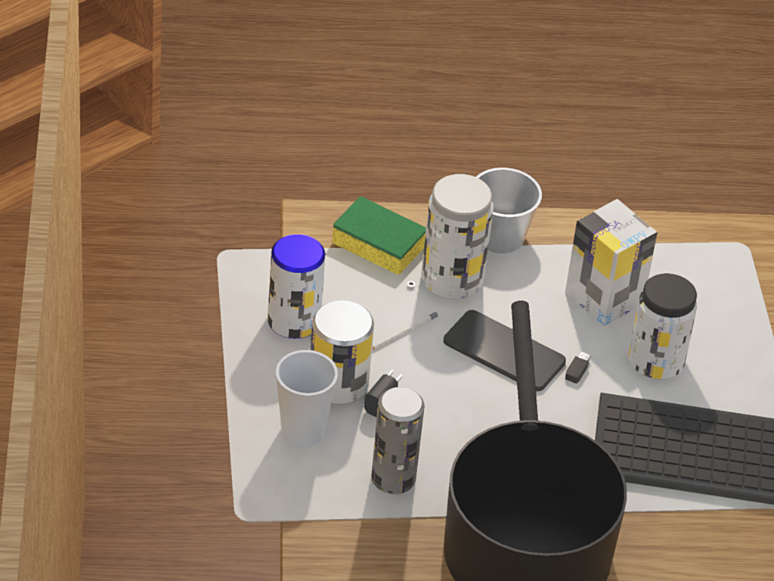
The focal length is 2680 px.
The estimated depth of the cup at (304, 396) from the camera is 3.09 m.
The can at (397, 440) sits 3.06 m from the camera.
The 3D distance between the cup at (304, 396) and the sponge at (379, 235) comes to 0.36 m.
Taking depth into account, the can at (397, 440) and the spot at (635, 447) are 0.31 m apart.
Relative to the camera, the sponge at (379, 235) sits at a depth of 3.39 m.
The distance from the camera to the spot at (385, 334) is 3.31 m.
